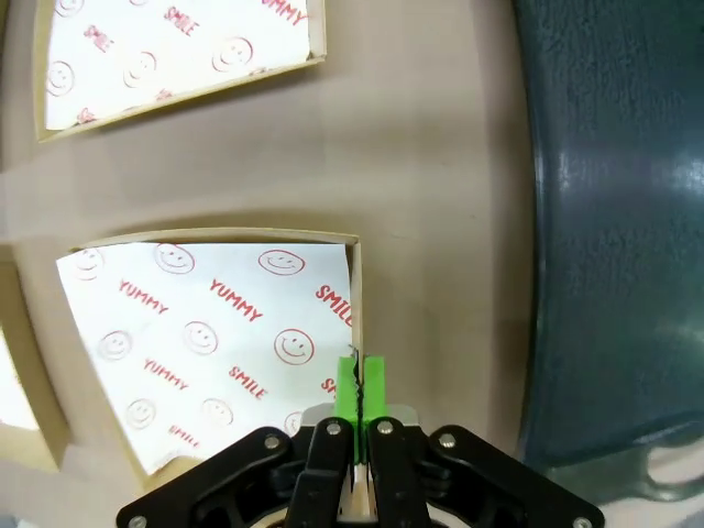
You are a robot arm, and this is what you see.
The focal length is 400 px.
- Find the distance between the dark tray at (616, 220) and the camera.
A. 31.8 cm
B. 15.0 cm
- B.
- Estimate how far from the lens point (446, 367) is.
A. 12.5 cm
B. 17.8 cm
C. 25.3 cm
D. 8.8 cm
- B.
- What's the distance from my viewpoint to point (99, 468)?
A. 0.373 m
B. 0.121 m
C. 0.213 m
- C.
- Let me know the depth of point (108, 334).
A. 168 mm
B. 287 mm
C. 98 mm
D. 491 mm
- A.
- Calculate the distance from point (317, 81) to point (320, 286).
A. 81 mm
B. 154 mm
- A.
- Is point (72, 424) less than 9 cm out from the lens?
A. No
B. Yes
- A.
